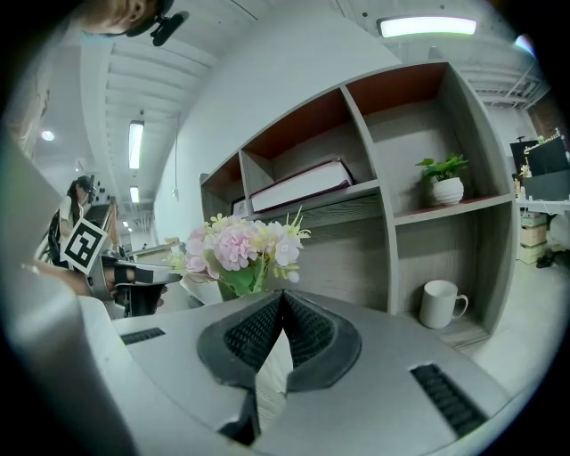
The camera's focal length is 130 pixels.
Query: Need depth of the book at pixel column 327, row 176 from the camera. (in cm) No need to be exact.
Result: 21 centimeters
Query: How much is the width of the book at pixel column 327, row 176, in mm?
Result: 48 millimeters
